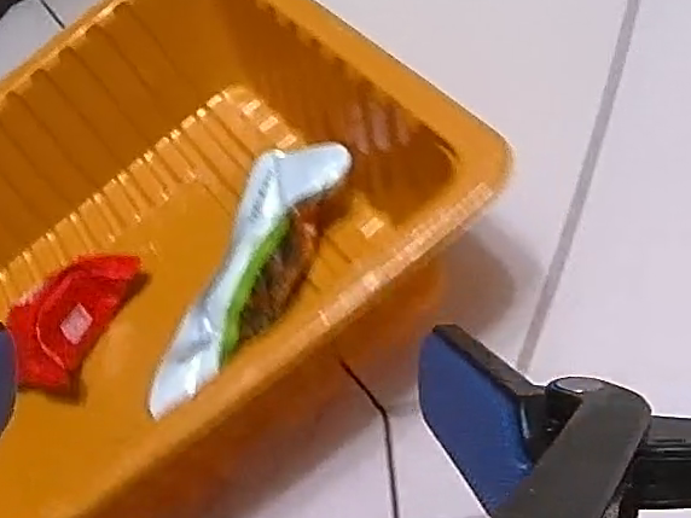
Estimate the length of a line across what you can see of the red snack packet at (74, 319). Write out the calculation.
Physical span: about 3.2 cm
Edges: (31, 293), (99, 335)
Apparent span = sqrt((99 - 31)^2 + (335 - 293)^2) = 80 px
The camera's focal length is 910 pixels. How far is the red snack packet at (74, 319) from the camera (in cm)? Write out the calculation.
Depth = focal length * physical span / apparent span = 910 * 3.2 / 80 = 36.4 cm
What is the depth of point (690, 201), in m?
0.280
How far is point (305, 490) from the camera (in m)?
0.282
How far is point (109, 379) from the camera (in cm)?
34.8
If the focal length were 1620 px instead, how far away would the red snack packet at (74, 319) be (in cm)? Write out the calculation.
Depth = focal length * physical span / apparent span = 1620 * 3.2 / 80 = 64.8 cm
